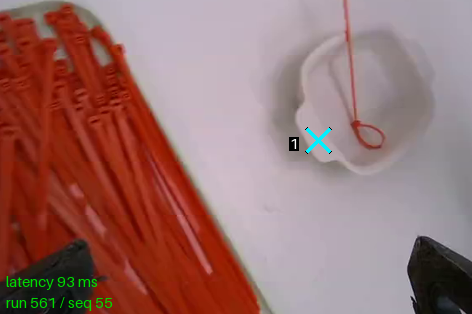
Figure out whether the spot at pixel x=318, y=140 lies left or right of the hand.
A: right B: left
A: right
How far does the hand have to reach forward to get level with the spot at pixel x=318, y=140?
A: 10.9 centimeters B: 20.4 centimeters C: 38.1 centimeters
B: 20.4 centimeters
